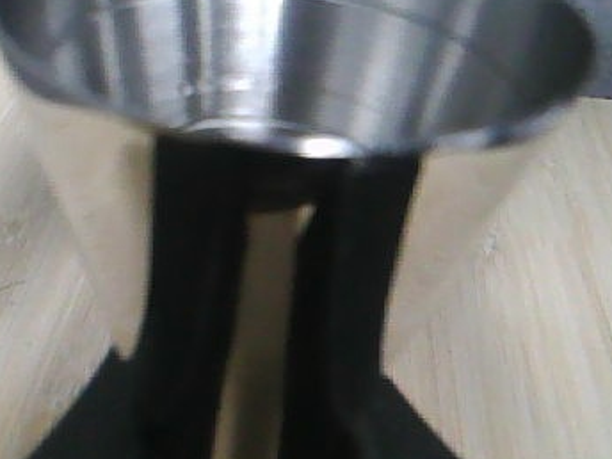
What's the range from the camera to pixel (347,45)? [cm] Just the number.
10.0

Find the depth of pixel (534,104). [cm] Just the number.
9.0

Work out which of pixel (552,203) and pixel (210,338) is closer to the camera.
pixel (210,338)

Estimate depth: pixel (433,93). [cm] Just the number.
10.4

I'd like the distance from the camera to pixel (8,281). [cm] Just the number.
20.4

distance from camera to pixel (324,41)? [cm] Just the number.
9.8

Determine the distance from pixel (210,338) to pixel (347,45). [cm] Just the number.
4.6

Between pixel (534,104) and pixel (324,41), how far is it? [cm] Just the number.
2.4

